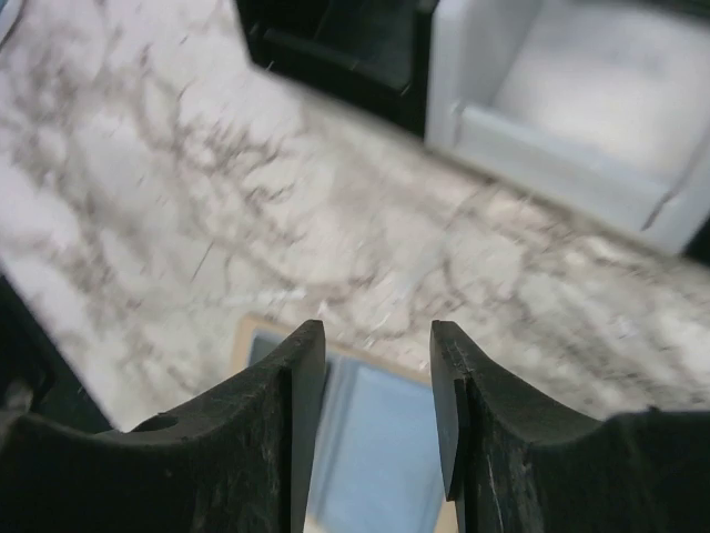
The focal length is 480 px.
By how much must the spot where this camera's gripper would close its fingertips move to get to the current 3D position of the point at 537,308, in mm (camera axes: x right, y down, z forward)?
(83, 1, 83)

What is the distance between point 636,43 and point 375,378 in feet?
0.699

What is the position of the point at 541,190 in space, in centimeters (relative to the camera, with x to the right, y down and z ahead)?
(8.3, -3.4, 20.6)

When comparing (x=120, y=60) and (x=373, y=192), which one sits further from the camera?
(x=120, y=60)

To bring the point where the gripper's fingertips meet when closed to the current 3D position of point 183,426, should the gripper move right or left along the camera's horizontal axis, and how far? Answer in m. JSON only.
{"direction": "left", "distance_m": 0.032}

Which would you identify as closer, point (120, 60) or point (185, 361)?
point (185, 361)

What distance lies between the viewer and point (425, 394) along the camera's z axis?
0.832ft

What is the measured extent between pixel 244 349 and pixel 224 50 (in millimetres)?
198

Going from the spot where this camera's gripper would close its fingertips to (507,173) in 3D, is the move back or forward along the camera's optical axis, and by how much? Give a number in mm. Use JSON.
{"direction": "forward", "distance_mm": 63}

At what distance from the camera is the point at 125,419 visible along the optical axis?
0.353m

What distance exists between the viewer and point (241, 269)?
1.032 ft

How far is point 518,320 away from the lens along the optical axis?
23.6cm

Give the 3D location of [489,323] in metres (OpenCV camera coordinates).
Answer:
(0.070, 0.029, 0.242)

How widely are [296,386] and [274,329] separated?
0.196 meters

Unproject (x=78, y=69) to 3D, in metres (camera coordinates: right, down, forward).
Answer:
(-0.215, -0.154, 0.396)

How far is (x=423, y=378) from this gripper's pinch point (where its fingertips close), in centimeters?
11.8

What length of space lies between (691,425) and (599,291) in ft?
0.688

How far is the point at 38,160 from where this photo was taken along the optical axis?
0.412 m

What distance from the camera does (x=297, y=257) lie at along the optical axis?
0.971ft

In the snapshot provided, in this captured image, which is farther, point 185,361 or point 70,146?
point 70,146

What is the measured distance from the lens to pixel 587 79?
225 mm

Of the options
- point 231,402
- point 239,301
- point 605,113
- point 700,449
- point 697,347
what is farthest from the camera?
point 239,301

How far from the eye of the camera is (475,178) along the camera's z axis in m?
0.250

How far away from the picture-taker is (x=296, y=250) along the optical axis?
0.972ft

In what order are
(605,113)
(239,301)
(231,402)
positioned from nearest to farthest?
(231,402)
(605,113)
(239,301)

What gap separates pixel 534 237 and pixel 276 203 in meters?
0.157
